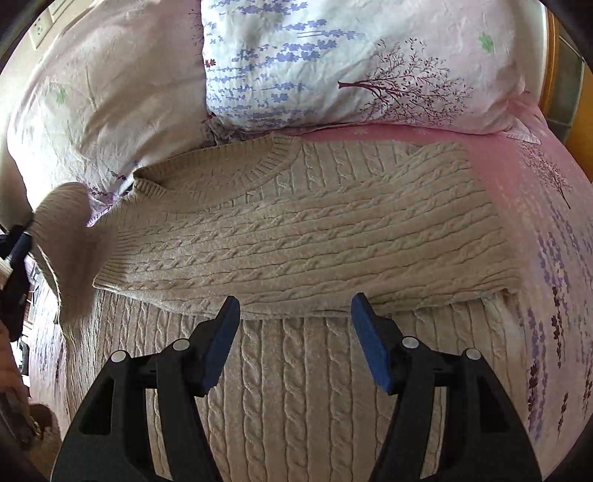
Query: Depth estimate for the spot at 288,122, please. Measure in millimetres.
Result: 226 mm
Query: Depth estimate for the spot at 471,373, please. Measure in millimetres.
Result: 50 mm
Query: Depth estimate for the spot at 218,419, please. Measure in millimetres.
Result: 114 mm
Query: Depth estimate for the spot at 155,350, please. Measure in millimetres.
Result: 149 mm
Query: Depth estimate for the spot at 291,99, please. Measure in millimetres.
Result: 195 mm
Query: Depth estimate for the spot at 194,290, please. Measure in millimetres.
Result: 166 mm
